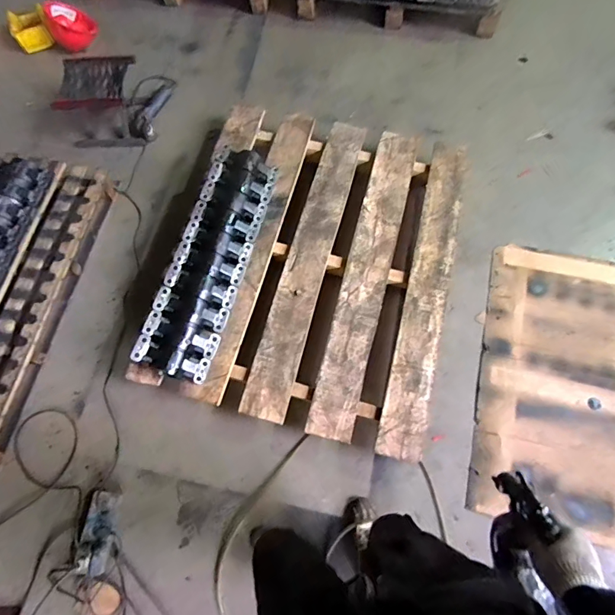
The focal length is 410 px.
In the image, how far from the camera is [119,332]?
1.531m

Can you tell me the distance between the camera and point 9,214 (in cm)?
147.5

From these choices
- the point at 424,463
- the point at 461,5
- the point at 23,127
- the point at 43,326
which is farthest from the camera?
the point at 23,127

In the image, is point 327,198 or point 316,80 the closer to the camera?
point 327,198

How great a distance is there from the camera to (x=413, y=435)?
1.245m

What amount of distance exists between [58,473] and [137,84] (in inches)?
62.93

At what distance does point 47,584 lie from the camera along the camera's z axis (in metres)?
1.273

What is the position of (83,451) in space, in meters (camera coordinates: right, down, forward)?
(-0.769, 0.495, 1.419)

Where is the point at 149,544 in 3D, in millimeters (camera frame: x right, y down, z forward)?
(-501, 751, 1312)

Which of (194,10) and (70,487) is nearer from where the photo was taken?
(70,487)

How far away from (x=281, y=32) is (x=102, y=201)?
109.3 cm

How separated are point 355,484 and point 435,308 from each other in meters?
0.631

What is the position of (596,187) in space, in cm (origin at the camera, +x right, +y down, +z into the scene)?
(106.8, -44.4, 153.0)

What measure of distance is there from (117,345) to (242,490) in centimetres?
67.9

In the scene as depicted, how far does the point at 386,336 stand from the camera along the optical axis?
1.378m

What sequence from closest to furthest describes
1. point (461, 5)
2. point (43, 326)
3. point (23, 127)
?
point (43, 326), point (461, 5), point (23, 127)

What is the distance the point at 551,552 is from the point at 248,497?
966mm

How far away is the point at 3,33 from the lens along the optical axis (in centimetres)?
188.3

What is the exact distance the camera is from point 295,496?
1.320 m

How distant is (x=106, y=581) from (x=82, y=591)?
73mm

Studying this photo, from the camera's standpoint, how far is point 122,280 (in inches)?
62.78

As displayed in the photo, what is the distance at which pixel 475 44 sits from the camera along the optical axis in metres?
1.600
